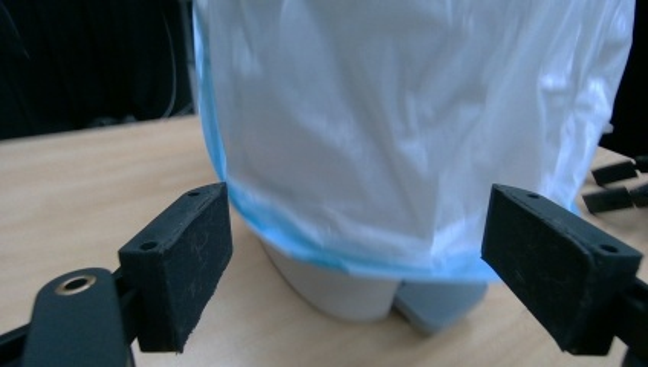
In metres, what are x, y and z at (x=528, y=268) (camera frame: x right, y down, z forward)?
(0.049, 0.020, 0.079)

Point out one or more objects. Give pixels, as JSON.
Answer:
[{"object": "bag", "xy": [405, 130]}]

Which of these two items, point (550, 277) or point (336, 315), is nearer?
point (550, 277)

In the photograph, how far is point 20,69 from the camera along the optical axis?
43.99 inches

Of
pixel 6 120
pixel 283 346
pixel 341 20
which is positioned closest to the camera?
pixel 341 20

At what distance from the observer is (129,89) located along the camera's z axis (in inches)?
71.07

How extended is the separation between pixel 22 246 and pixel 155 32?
5.818 ft

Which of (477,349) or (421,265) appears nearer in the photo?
(421,265)

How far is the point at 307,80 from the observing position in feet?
0.429

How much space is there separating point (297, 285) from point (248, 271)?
0.046 m

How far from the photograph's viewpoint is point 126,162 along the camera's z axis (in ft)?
1.285

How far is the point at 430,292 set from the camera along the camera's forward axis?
23.3 cm

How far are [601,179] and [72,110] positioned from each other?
7.060ft

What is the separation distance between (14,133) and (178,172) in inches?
45.88

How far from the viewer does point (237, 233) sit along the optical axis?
0.307 m

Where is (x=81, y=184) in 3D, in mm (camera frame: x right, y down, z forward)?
(-257, 0, 349)

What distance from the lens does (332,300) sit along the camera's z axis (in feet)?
0.777

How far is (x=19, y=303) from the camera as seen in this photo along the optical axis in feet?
0.758
